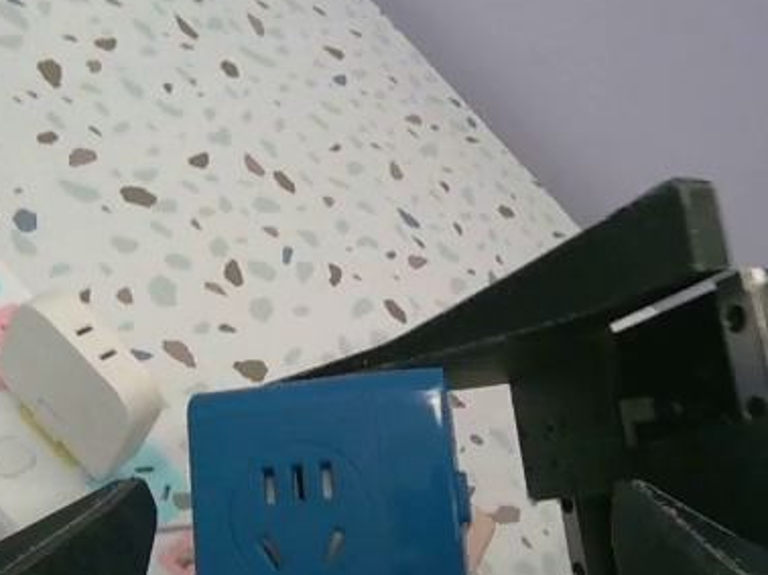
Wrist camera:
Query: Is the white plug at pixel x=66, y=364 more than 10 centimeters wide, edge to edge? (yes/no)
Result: No
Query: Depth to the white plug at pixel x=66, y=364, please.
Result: About 28.6 centimeters
